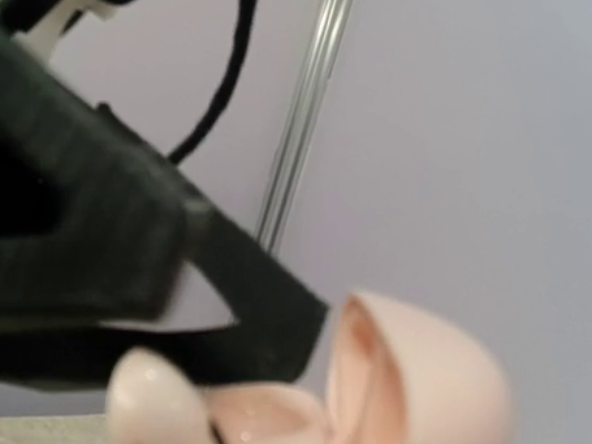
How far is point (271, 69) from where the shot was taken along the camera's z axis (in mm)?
909

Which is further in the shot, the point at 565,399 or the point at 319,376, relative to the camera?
the point at 319,376

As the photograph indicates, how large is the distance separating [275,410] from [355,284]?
777 millimetres

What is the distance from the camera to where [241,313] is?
0.115m

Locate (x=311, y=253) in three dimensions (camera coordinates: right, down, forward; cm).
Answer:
(2.2, 4.3, 92.5)

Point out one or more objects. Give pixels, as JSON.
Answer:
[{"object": "pale pink earbud", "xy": [160, 423]}]

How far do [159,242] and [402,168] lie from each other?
30.63 inches

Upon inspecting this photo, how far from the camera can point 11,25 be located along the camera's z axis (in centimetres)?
13.5

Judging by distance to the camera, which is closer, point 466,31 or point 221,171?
point 466,31

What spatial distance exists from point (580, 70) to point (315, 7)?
402mm

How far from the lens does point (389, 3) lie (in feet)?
2.880

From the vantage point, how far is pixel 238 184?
36.58 inches

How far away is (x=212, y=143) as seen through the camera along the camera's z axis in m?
0.879

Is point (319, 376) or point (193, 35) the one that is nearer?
point (193, 35)

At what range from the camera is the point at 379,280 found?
83.3 cm

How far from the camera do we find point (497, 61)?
0.748 m

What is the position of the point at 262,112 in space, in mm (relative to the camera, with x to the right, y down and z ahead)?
(-47, -153, 920)

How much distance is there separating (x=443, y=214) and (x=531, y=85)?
17.9 cm
